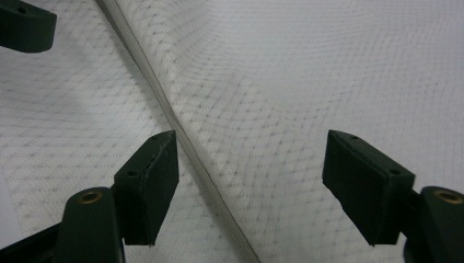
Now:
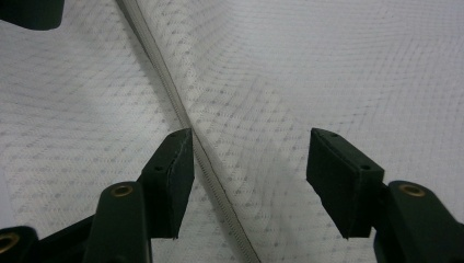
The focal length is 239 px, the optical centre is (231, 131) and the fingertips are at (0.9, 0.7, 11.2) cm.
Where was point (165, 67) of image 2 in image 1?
[149, 66]
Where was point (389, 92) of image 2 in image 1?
[361, 79]
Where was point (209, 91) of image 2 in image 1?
[190, 85]
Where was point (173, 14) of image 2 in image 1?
[152, 17]
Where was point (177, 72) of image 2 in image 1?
[160, 70]
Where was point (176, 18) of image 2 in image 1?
[156, 20]
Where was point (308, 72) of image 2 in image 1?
[284, 65]
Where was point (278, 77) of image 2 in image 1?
[256, 70]
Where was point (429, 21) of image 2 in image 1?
[396, 12]
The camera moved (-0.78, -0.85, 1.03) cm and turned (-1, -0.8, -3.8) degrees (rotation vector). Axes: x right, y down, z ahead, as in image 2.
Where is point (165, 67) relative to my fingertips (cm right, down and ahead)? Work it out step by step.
Same point in image 1: (149, 66)
Lens distortion: small
Corrected for the turn = (149, 66) rotated by (1, 0.8, 3.8) degrees = (157, 57)
Shift in y = 57 − 67 = -10 px
Pixels from centre = 57 − 131 = -74 px
Depth = (focal length × move down − pixels from centre × move ahead) / shift = (239 × (-0.85) − (-74) × 1.03) / (-10) = (-203.15 − (-76.22)) / (-10) = -126.93 / (-10) = 12.7 cm
Right of the camera = (x − centre x) × depth / focal length = (165 − 231) × 12.7 / 239 = -3.5 cm
Down from the camera = (y − centre y) × depth / focal length = (67 − 131) × 12.7 / 239 = -3.4 cm
Offset = (right, down, depth) − fingertips = (-3.5, -3.4, 12.7) − (0.9, 0.7, 11.2) = (-4.4, -4.1, 1.5) cm
If I closed now, would that point be between the fingertips? no
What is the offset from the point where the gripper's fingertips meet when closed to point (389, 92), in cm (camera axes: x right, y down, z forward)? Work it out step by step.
Same point in image 1: (361, 79)
Lens distortion: small
Corrected for the turn = (361, 79) rotated by (1, 0.8, 3.8) degrees = (369, 83)
Shift in x = 369 − 389 = -20 px
Pixels from centre = 369 − 231 = 138 px
Depth = (focal length × move right − pixels from centre × move ahead) / shift = (239 × (-0.78) − 138 × 1.03) / (-20) = (-186.42 − 142.14) / (-20) = -328.56 / (-20) = 16.4 cm
Right of the camera = (x − centre x) × depth / focal length = (389 − 231) × 16.4 / 239 = 10.8 cm
Down from the camera = (y − centre y) × depth / focal length = (92 − 131) × 16.4 / 239 = -2.7 cm
Offset = (right, down, depth) − fingertips = (10.8, -2.7, 16.4) − (0.9, 0.7, 11.2) = (9.9, -3.4, 5.2) cm
If I closed now, would that point be between the fingertips? no
